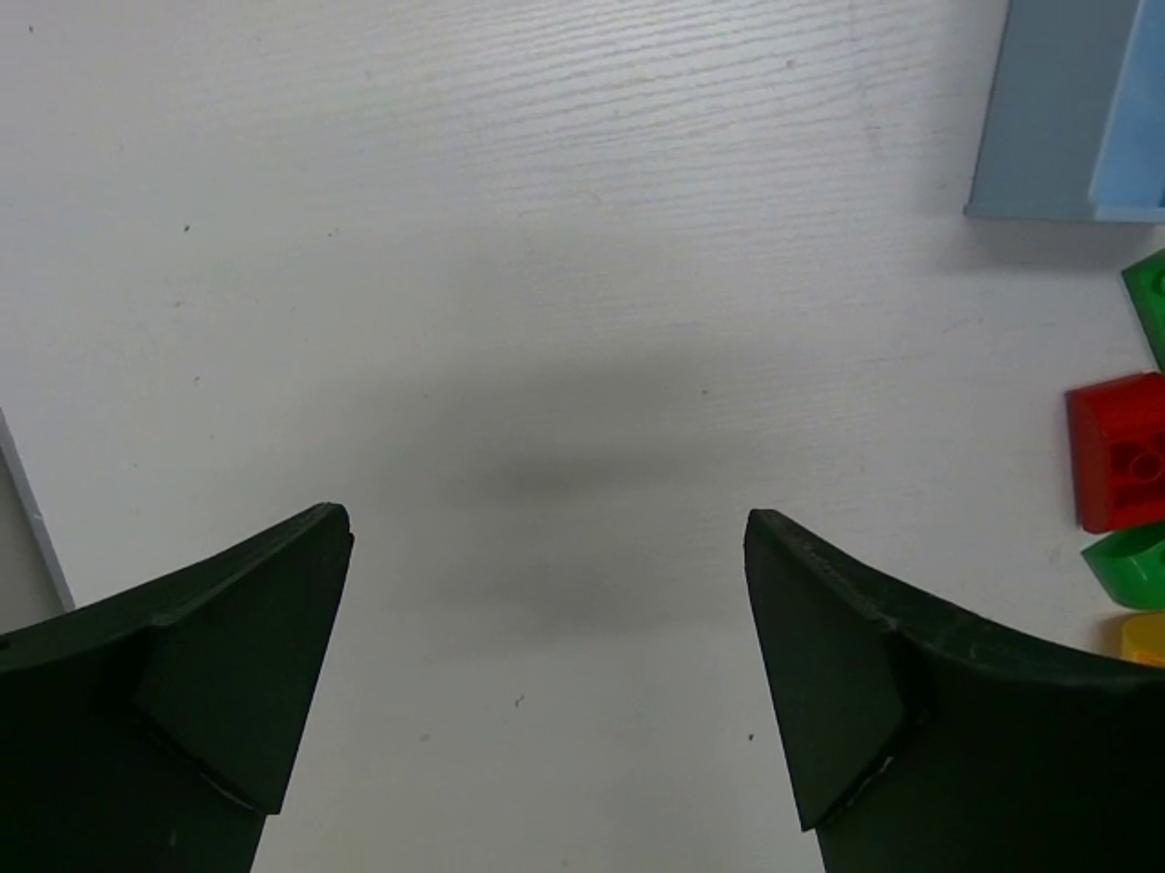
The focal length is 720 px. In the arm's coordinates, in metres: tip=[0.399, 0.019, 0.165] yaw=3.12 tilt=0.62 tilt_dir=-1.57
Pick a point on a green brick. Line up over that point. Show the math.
Green brick: pixel (1142, 277)
Spot straight below the gripper: (565, 386)
Gap right in the picture ≈ 0.217 m
Gap up in the picture ≈ 0.045 m
Picture right, in the arm's axes = (cos(yaw), sin(yaw)) = (cos(3.12), sin(3.12)) = (-1.000, 0.022)
Picture up, in the arm's axes = (-sin(yaw), cos(yaw)) = (-0.022, -1.000)
Move = gap right · picture right + gap up · picture up = 0.217 · (-1.000, 0.022) + 0.045 · (-0.022, -1.000) = (-0.218, -0.040) m
Target = tip + move = (0.399, 0.019) + (-0.218, -0.040) = (0.181, -0.021) m
Length of the move = √((-0.218)² + (-0.040)²) = 0.222 m
Already lined up (within 0.02 m)? 0.222 ≥ 0.02, so no
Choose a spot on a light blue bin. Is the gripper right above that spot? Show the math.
Light blue bin: pixel (1074, 131)
Spot straight below the gripper: (565, 386)
Gap right in the picture ≈ 0.152 m
Gap up in the picture ≈ 0.088 m
Picture right, in the arm's axes = (cos(yaw), sin(yaw)) = (cos(3.12), sin(3.12)) = (-1.000, 0.022)
Picture up, in the arm's axes = (-sin(yaw), cos(yaw)) = (-0.022, -1.000)
Move = gap right · picture right + gap up · picture up = 0.152 · (-1.000, 0.022) + 0.088 · (-0.022, -1.000) = (-0.154, -0.085) m
Target = tip + move = (0.399, 0.019) + (-0.154, -0.085) = (0.245, -0.066) m
Length of the move = √((-0.154)² + (-0.085)²) = 0.176 m
Lined up (within 0.02 m)? 0.176 ≥ 0.02, so no
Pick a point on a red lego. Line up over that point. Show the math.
Red lego: pixel (1114, 417)
Spot straight below the gripper: (565, 386)
Gap right in the picture ≈ 0.211 m
Gap up in the picture ≈ -0.007 m
Picture right, in the arm's axes = (cos(yaw), sin(yaw)) = (cos(3.12), sin(3.12)) = (-1.000, 0.022)
Picture up, in the arm's axes = (-sin(yaw), cos(yaw)) = (-0.022, -1.000)
Move = gap right · picture right + gap up · picture up = 0.211 · (-1.000, 0.022) + (-0.007) · (-0.022, -1.000) = (-0.211, 0.012) m
Target = tip + move = (0.399, 0.019) + (-0.211, 0.012) = (0.188, 0.031) m
Length of the move = √((-0.211)² + 0.012²) = 0.211 m
Already lined up (within 0.02 m)? 0.211 ≥ 0.02, so no
